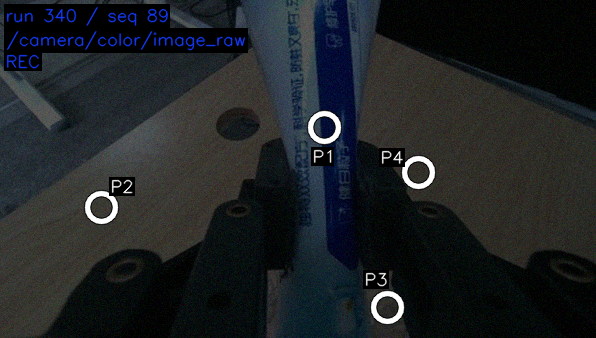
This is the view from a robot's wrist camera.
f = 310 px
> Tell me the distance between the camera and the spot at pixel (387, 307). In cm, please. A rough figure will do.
24 cm
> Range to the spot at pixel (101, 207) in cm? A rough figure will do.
28 cm
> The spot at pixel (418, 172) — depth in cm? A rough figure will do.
31 cm
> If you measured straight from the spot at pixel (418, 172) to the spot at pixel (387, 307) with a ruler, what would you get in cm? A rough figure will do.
14 cm
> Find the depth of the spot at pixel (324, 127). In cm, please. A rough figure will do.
9 cm
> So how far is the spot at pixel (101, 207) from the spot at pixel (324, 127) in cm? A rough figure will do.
28 cm
